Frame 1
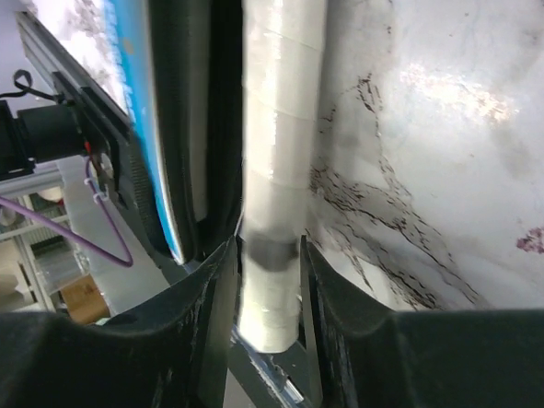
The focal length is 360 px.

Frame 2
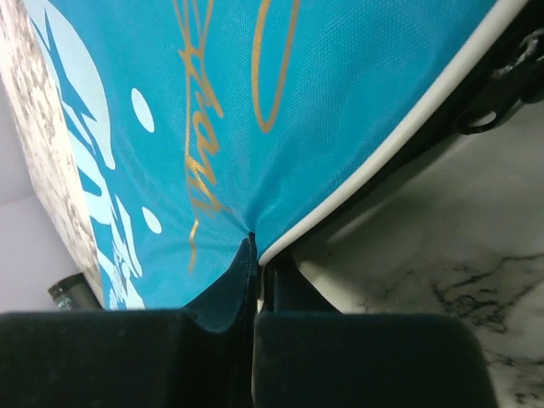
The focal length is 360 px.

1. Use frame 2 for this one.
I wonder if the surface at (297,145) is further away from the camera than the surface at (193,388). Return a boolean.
true
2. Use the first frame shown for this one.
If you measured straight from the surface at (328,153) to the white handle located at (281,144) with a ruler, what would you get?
1.4 inches
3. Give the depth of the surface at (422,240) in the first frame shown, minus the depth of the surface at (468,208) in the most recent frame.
1.6 inches
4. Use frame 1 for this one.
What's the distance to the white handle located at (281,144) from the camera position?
4.8 inches
